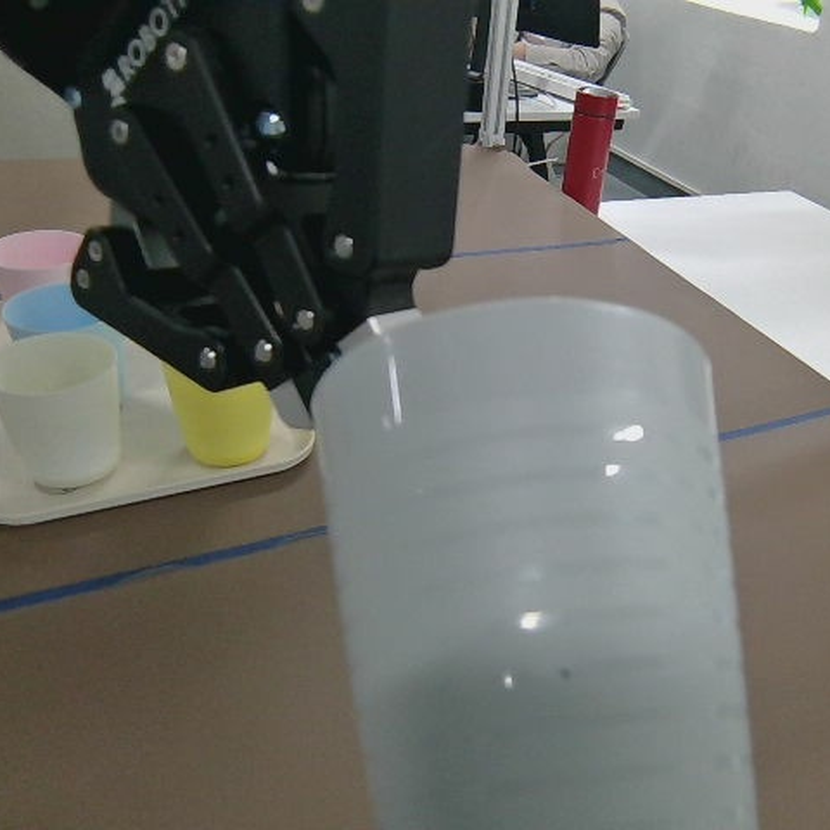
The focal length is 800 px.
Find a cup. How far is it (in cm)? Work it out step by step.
Pixel: (52, 384)
Endpoints: (41, 335), (75, 487)
Apparent size = sqrt((75 - 41)^2 + (487 - 335)^2) = 156 px
Physical size: about 10.2 cm
Distance from the camera = focal length * physical size / apparent size = 800 * 10.2 / 156 = 52.3 cm
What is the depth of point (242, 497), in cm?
55.0
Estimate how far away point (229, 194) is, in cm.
17.6
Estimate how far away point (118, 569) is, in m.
0.483
